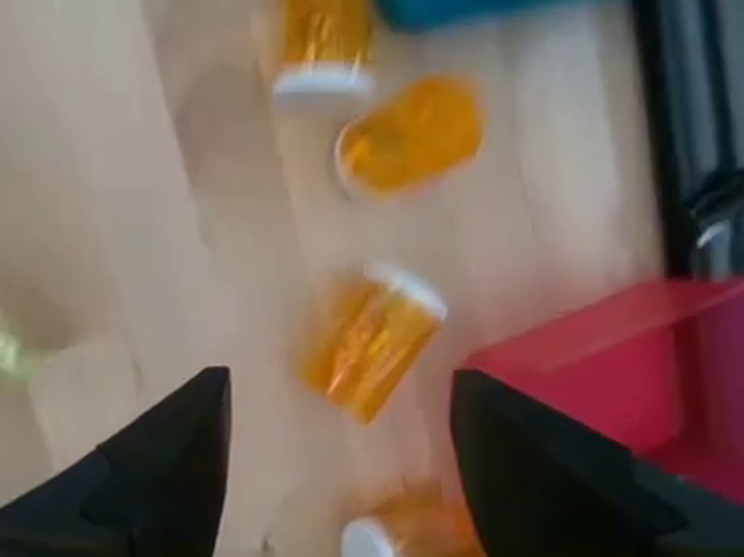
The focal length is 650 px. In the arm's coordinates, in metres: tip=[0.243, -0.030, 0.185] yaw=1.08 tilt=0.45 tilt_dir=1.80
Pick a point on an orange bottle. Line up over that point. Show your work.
Orange bottle: pixel (412, 140)
Going straight down, the gripper lands at: (154, 302)
Offset right in the image ≈ 0.098 m
Offset up in the image ≈ 0.071 m
Image right, in the arm's axes = (cos(yaw), sin(yaw)) = (cos(1.08), sin(1.08)) = (0.471, 0.882)
Image up, in the arm's axes = (-sin(yaw), cos(yaw)) = (-0.882, 0.471)
Move = offset right · image right + offset up · image up = 0.098 · (0.471, 0.882) + 0.071 · (-0.882, 0.471) = (-0.016, 0.120) m
Target = tip + move = (0.243, -0.030) + (-0.016, 0.120) = (0.227, 0.090) m
Length of the move = √((-0.016)² + 0.120²) = 0.121 m
Lined up before the move (within 0.02 m)? 0.121 ≥ 0.02, so no
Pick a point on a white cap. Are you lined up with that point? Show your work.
White cap: pixel (369, 556)
Going straight down, the gripper lands at: (154, 302)
Offset right in the image ≈ 0.107 m
Offset up in the image ≈ -0.134 m
Image right, in the arm's axes = (cos(yaw), sin(yaw)) = (cos(1.08), sin(1.08)) = (0.471, 0.882)
Image up, in the arm's axes = (-sin(yaw), cos(yaw)) = (-0.882, 0.471)
Move = offset right · image right + offset up · image up = 0.107 · (0.471, 0.882) + (-0.134) · (-0.882, 0.471) = (0.169, 0.031) m
Target = tip + move = (0.243, -0.030) + (0.169, 0.031) = (0.412, 0.001) m
Length of the move = √(0.169² + 0.031²) = 0.172 m
Lined up (within 0.02 m)? 0.172 ≥ 0.02, so no
